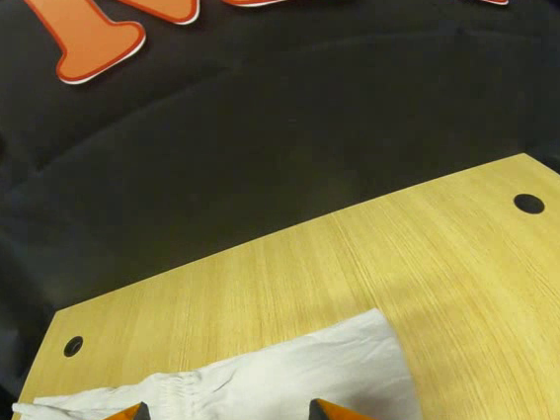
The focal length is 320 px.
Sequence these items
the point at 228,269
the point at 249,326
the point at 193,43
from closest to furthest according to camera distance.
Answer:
the point at 193,43, the point at 249,326, the point at 228,269

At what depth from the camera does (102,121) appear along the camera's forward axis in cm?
35.6

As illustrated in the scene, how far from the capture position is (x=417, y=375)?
25.3 centimetres

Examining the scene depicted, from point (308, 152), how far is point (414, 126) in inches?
6.57

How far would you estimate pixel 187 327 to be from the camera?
416 mm

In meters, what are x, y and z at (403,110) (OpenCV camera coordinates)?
(0.177, -0.165, 0.407)

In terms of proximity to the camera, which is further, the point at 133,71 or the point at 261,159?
the point at 261,159

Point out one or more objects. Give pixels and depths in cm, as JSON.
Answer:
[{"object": "trousers", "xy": [257, 402], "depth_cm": 24.6}, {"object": "counter", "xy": [473, 303], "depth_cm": 29.9}]

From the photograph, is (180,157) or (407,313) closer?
(407,313)

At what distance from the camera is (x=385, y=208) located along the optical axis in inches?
19.53

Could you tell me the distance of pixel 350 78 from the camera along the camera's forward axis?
0.371m

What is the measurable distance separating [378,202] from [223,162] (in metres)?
0.260

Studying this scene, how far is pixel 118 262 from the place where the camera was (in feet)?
1.738

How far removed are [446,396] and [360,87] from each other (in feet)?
1.323

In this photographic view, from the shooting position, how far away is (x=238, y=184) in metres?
0.461

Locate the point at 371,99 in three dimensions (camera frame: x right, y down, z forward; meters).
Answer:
(0.127, -0.171, 0.393)

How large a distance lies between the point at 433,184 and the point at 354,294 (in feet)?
0.904

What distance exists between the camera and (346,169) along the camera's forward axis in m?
0.466
